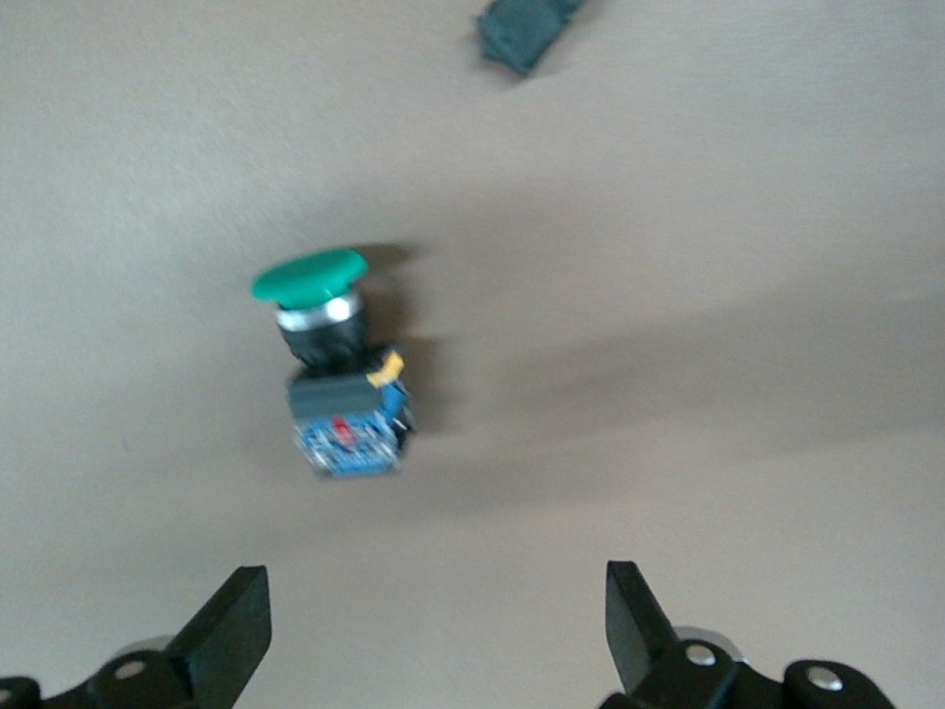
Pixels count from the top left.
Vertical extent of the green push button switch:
3cm
